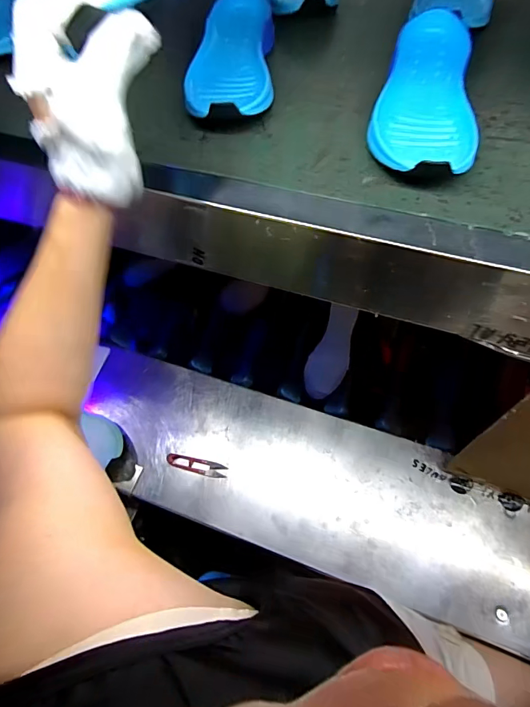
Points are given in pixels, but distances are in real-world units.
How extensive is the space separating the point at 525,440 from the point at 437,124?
39.0 centimetres

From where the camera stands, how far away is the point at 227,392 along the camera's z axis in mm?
688

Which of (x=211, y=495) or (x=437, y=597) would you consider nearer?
(x=437, y=597)

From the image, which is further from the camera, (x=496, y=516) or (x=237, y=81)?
(x=496, y=516)

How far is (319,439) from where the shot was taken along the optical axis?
0.638 meters

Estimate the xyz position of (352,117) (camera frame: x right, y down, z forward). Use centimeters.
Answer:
(9.1, -24.4, 40.8)

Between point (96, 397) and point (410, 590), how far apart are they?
0.569 m

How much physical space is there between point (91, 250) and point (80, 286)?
30mm

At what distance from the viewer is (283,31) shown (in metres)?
0.515

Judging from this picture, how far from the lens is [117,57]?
26.8 cm

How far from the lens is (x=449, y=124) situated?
0.363 m

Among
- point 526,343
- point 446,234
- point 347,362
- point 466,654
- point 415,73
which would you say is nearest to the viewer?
point 446,234

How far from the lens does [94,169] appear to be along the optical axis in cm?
28.4

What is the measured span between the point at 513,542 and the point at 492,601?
0.271 ft

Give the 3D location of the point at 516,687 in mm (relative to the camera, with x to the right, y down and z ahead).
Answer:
(298, 396, 468)

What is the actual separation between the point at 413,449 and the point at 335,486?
5.43 inches

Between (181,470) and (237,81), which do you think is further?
(181,470)

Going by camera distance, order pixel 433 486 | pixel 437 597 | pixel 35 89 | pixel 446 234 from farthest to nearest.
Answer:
pixel 433 486 > pixel 437 597 > pixel 446 234 > pixel 35 89

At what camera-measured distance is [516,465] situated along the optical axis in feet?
1.694

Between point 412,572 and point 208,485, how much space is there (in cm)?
31.1

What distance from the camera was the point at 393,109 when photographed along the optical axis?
1.245 feet

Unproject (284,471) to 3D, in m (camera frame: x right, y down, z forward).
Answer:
(0.030, 0.185, 0.615)

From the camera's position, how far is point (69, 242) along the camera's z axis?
0.304m
